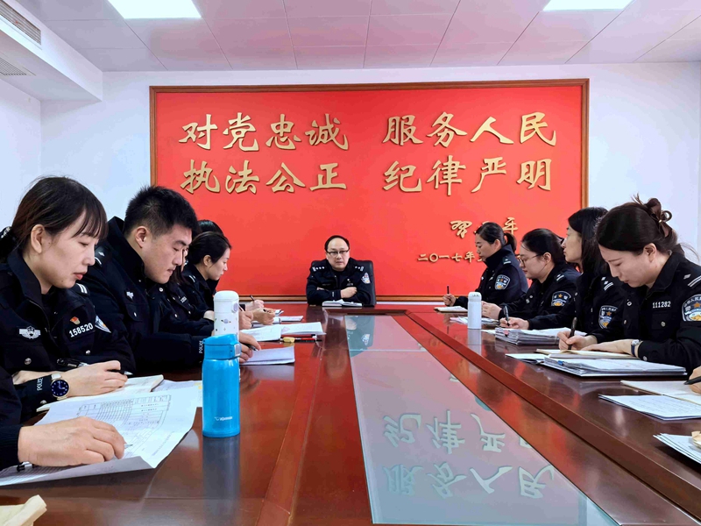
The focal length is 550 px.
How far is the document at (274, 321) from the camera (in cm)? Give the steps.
Edge pixels: (252, 322), (302, 318)
Physical size parallel to the image plane ≈ 25.8 cm
Apparent size = √((302 - 252)² + (322 - 318)²) = 50 px
Distance from the camera = focal length · physical size / apparent size = 550 · 25.8 / 50 = 283.8 cm
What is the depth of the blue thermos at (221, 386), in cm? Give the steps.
Edge pixels: (221, 334), (220, 437)
Physical size parallel to the image plane ≈ 18.3 cm
Apparent size = √((221 - 220)² + (437 - 334)²) = 103 px
Distance from the camera = focal length · physical size / apparent size = 550 · 18.3 / 103 = 97.7 cm
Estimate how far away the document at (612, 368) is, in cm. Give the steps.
Edge pixels: (541, 364), (684, 368)
Physical size parallel to the image plane ≈ 41.2 cm
Apparent size = √((684 - 541)² + (368 - 364)²) = 143 px
Distance from the camera = focal length · physical size / apparent size = 550 · 41.2 / 143 = 158.5 cm
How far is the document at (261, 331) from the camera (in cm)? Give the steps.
Edge pixels: (240, 331), (281, 326)
Physical size parallel to the image plane ≈ 17.2 cm
Apparent size = √((281 - 240)² + (331 - 326)²) = 41 px
Distance from the camera = focal length · physical size / apparent size = 550 · 17.2 / 41 = 230.7 cm
